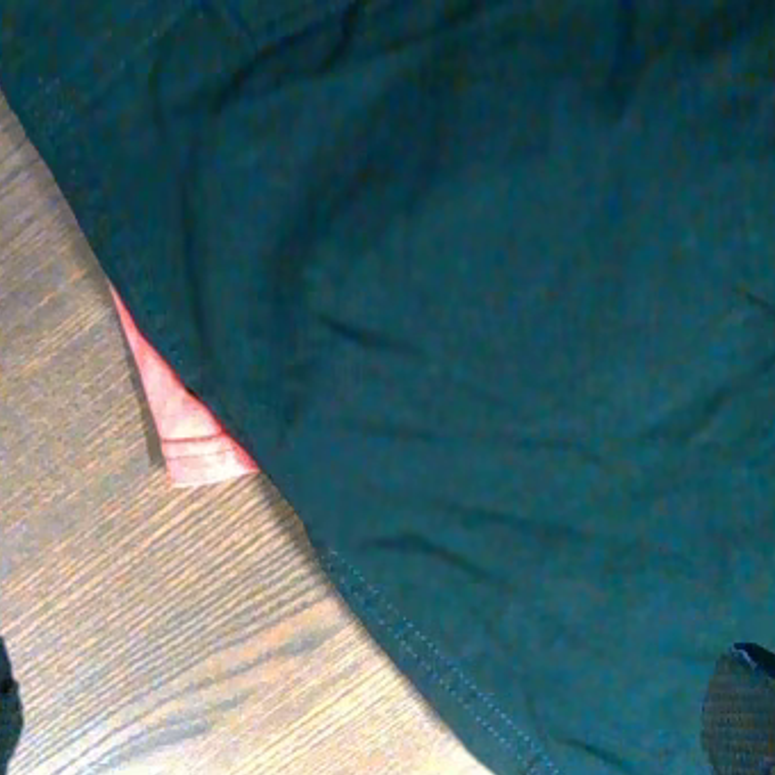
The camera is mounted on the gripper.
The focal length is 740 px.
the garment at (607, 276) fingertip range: 176 millimeters
